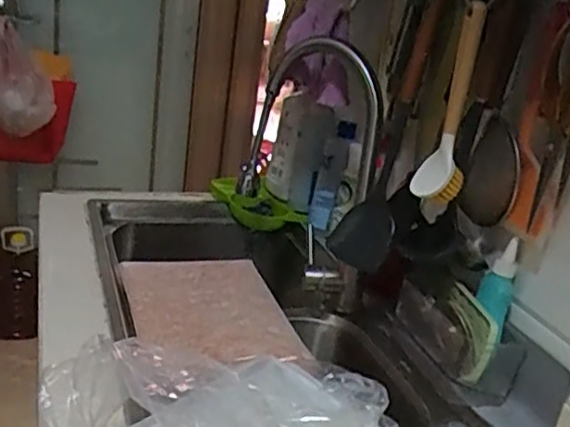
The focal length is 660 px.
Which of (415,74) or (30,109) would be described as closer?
(415,74)

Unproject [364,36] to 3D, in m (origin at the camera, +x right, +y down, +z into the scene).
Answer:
(0.119, -0.268, 1.000)

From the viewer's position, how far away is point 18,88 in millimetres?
1805

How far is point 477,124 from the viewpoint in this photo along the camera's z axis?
761 mm

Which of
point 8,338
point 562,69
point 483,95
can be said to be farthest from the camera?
point 8,338

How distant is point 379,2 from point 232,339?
531 mm

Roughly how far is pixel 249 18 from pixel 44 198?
1110mm

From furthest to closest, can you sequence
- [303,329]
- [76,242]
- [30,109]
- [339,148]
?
[30,109] > [76,242] > [339,148] > [303,329]

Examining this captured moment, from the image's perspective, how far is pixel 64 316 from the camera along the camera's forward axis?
1.60 m

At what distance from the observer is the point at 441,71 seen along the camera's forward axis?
79.5cm

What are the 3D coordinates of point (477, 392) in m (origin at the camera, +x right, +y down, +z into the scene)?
(0.223, 0.208, 0.767)

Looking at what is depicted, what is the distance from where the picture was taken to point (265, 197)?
4.340 ft

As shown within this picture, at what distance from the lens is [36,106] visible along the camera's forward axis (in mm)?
1792

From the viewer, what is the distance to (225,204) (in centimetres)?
128.9

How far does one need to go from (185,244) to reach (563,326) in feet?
2.43

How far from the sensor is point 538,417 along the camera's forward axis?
0.77 m

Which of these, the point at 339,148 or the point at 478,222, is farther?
the point at 339,148

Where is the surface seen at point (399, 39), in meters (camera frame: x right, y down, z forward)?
(0.162, -0.247, 0.937)

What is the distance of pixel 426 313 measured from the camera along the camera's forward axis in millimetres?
816

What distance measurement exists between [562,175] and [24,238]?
1.80m

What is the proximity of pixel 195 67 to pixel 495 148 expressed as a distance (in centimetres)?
142.8

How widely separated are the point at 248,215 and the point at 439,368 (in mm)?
587

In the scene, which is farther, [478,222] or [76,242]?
[76,242]
